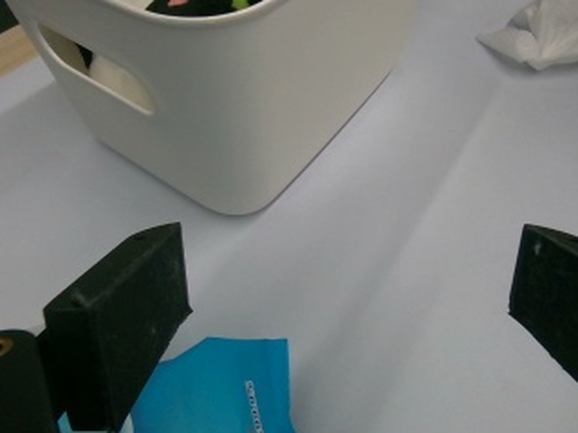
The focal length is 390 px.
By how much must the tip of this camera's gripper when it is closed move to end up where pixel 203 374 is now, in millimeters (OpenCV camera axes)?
(-51, 55, 44)

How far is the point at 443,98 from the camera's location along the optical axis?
0.339 m

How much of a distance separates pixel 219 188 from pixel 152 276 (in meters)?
0.158

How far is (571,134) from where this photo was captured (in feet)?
1.031

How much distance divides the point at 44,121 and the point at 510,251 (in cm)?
36.3

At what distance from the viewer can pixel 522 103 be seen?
335 millimetres

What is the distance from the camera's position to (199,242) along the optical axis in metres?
0.262

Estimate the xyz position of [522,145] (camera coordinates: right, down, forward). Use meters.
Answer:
(0.192, -0.059, 0.308)

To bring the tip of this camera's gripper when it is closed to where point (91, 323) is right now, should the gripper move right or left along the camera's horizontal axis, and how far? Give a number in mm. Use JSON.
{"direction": "left", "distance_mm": 48}

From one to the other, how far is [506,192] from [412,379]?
16.1 centimetres

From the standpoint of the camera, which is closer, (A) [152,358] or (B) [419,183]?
(A) [152,358]

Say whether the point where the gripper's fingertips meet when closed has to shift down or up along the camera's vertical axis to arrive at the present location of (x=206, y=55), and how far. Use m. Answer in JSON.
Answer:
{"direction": "up", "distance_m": 0.070}

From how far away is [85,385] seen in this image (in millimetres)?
66

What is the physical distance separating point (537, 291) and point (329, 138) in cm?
22.6

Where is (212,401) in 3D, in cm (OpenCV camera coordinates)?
(-2.9, 7.1, 15.1)

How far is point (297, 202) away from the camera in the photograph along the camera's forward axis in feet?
0.915

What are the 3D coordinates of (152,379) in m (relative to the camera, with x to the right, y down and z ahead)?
(-0.050, 0.061, 0.148)

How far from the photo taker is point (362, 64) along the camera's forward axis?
0.889 ft

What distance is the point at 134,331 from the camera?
0.076 m

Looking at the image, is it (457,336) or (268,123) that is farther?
(457,336)

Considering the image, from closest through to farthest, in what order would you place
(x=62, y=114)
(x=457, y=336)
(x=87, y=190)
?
(x=457, y=336)
(x=87, y=190)
(x=62, y=114)

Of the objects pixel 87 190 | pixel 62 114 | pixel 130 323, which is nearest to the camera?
pixel 130 323

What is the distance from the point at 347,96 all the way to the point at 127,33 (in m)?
0.162

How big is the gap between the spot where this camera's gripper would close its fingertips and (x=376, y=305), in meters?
0.138

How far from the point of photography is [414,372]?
0.215 metres

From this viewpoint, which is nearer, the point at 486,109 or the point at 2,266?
the point at 2,266

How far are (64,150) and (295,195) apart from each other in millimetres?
178
